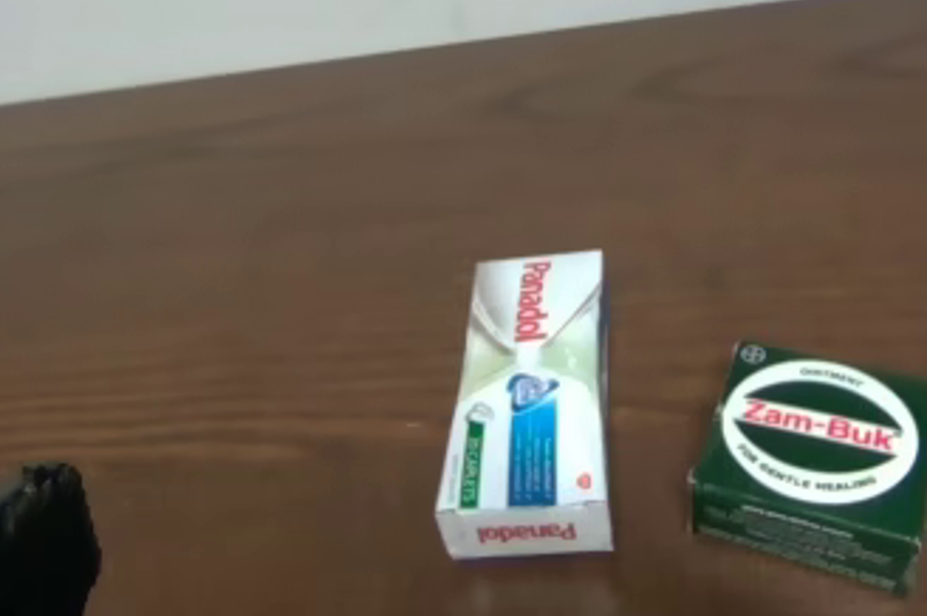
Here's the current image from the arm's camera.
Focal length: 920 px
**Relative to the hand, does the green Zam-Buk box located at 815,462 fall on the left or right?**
right

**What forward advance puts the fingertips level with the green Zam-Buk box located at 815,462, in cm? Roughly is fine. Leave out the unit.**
13

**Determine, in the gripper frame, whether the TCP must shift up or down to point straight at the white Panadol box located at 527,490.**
down

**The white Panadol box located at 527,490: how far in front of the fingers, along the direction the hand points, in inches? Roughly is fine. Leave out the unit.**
5

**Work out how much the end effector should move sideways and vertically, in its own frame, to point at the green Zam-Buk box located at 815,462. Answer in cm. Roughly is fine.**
right 9, down 12

